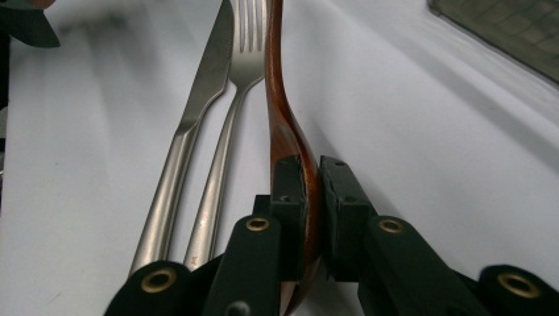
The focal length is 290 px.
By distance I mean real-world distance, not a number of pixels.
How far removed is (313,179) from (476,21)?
0.120m

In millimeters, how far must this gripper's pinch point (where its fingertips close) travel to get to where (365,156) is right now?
33

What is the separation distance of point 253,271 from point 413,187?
0.278ft

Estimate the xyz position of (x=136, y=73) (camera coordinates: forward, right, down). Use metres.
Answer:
(0.196, -0.098, -0.058)

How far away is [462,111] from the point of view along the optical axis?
124 mm

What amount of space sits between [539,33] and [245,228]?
0.138 metres

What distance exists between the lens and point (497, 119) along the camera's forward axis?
0.389 ft

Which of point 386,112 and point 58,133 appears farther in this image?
point 58,133

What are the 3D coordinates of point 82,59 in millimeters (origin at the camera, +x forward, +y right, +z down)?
(222, -154, -76)

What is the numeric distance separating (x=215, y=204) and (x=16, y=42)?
0.938 ft

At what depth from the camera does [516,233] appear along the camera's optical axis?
0.322 ft

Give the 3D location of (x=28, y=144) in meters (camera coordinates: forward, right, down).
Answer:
(0.188, -0.166, -0.009)

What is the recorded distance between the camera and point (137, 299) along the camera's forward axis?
5.1 centimetres

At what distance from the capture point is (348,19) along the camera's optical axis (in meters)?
0.171

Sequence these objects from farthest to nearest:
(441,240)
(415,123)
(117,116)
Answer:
(117,116), (415,123), (441,240)

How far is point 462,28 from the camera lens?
0.145 m

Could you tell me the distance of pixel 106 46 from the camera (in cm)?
22.2

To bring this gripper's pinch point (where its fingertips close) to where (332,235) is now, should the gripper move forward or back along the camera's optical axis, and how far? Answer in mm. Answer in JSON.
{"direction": "back", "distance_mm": 39}

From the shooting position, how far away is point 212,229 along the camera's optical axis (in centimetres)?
12.5

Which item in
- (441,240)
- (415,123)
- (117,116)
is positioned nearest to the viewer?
(441,240)

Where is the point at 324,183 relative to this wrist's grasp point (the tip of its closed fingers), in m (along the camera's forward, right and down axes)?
(-0.025, 0.005, 0.001)

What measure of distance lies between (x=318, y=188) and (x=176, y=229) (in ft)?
0.254

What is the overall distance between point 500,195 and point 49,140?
0.246 meters

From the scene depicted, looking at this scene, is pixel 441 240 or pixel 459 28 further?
pixel 459 28

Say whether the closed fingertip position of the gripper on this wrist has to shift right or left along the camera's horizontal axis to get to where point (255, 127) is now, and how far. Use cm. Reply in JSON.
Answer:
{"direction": "left", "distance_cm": 2.1}

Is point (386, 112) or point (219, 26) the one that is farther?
point (219, 26)

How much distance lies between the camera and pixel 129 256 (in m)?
0.131
